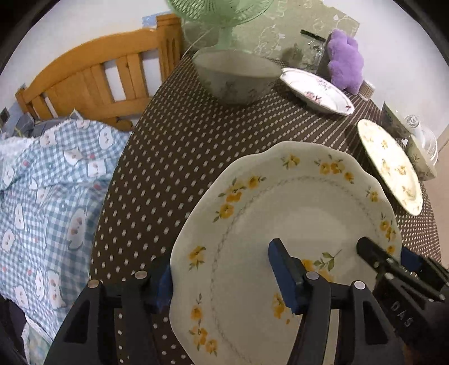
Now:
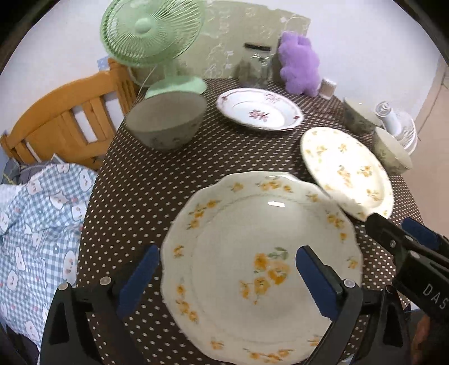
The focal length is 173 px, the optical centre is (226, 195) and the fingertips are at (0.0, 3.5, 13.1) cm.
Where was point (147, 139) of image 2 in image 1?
[219, 84]
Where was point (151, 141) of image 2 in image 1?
[227, 85]
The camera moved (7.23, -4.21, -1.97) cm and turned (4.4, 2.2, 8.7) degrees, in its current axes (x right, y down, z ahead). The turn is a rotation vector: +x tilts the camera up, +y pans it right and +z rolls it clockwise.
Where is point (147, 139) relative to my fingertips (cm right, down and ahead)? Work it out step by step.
Match in image 1: (219, 84)
Lens distortion: too large to triangulate
Depth by eye ≈ 19.9 cm
Right of the camera ≈ -10.3 cm
Down from the camera ≈ -7.2 cm
From the fingertips = (right, down, depth) − fingertips = (-10.3, -7.2, 19.9) − (0.0, 3.5, 13.1) = (-10.3, -10.7, 6.8) cm
Is that point where the fingertips would close? no
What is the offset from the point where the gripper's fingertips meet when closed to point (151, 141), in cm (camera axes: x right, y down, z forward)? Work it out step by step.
Match in image 1: (227, 85)
Lens distortion: too large to triangulate
Depth by eye ≈ 20.4 cm
Right of the camera ≈ -9.8 cm
Down from the camera ≈ -7.1 cm
From the fingertips = (right, down, depth) − fingertips = (-9.8, -7.1, 20.4) − (0.0, 3.5, 13.1) = (-9.8, -10.6, 7.3) cm
Is that point where the fingertips would close? no
